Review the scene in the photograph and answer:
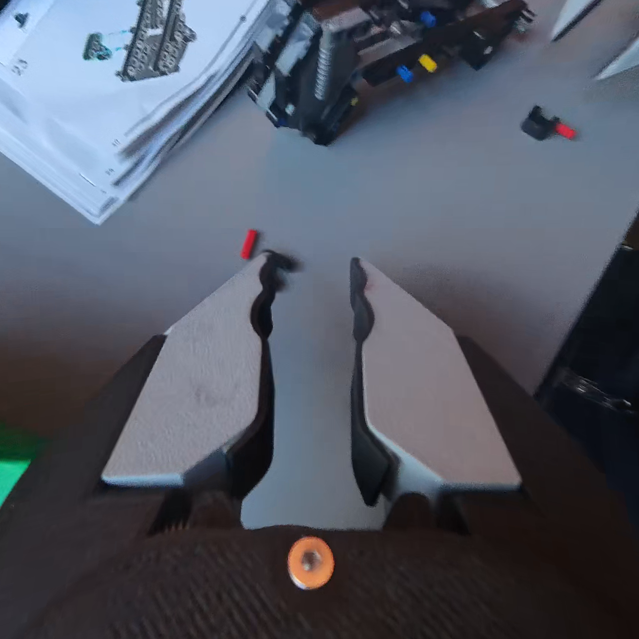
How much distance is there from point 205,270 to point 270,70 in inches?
3.89

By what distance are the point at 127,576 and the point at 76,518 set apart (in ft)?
0.05

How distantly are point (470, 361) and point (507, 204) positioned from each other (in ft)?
0.49

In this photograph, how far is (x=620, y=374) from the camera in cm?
28.0

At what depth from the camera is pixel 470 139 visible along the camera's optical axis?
0.694ft

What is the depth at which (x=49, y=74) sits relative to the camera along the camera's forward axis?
20.2cm

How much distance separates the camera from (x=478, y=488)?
0.07 m

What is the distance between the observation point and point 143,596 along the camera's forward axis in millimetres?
49

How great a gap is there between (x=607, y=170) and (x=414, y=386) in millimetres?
214

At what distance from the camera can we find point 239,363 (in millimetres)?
86

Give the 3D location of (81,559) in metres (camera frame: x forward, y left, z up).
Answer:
(0.055, 0.033, -0.033)

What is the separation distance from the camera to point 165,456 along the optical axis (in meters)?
0.07

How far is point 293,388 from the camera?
0.18 meters

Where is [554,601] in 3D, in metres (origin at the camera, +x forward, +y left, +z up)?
(0.049, -0.029, -0.034)

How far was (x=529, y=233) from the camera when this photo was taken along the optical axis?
0.20 metres

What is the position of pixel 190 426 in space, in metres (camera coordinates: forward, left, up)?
(0.073, 0.024, -0.020)
